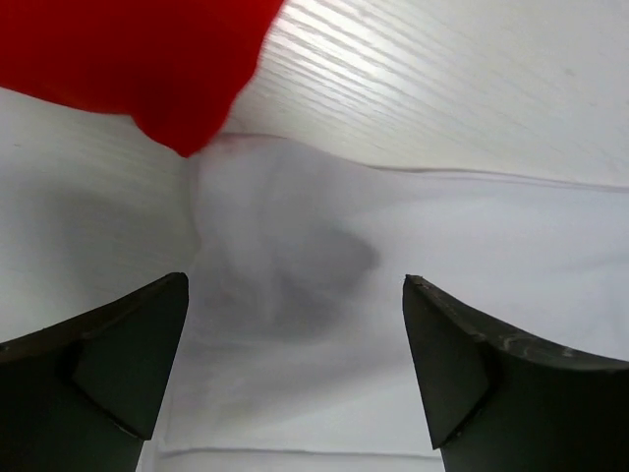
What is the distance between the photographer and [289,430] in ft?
0.705

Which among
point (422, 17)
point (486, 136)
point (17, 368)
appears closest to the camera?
point (17, 368)

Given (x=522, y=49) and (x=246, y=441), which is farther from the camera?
(x=246, y=441)

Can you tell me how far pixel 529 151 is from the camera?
0.171 m

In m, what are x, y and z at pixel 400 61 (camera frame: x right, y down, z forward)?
(0.035, -0.067, 0.144)

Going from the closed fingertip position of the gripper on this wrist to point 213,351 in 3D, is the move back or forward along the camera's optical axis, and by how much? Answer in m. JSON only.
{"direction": "forward", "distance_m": 0.034}

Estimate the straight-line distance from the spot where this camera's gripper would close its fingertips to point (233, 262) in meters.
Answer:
0.032

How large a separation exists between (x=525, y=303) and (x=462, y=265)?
0.169ft

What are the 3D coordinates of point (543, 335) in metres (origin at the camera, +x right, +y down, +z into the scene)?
(0.137, 0.056, 0.222)

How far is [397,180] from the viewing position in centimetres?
16.4

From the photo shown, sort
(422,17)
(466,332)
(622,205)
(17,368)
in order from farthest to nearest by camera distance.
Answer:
(622,205), (422,17), (466,332), (17,368)

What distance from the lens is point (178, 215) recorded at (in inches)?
6.02

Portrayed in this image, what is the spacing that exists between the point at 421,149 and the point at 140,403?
0.137 metres

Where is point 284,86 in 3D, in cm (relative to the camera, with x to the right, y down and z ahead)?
(-0.8, -5.6, 14.1)

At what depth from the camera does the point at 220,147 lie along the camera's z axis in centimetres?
14.5

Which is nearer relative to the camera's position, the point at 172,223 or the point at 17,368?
the point at 17,368

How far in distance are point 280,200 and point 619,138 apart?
0.522 feet

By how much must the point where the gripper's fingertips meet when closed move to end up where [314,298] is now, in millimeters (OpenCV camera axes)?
(9, 11, 32)

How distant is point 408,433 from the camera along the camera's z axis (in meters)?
0.235

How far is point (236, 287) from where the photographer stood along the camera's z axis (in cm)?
17.1

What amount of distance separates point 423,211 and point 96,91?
13.3 cm

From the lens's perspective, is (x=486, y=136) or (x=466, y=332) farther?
(x=486, y=136)

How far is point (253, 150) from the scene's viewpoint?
14.8cm

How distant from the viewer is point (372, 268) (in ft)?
0.594

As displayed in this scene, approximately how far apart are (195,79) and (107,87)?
0.082 feet

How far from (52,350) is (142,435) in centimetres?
5.0

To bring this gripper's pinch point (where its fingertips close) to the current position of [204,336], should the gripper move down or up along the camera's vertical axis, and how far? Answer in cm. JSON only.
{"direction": "down", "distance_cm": 2.8}
